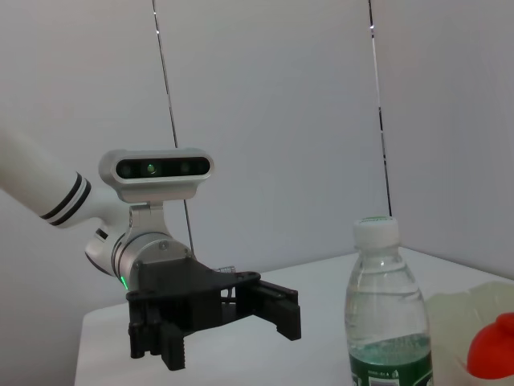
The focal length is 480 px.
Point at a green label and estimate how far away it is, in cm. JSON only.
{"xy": [416, 373], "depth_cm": 33.8}
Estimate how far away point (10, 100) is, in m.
0.76
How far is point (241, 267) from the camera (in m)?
0.90
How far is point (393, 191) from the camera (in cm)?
96.3
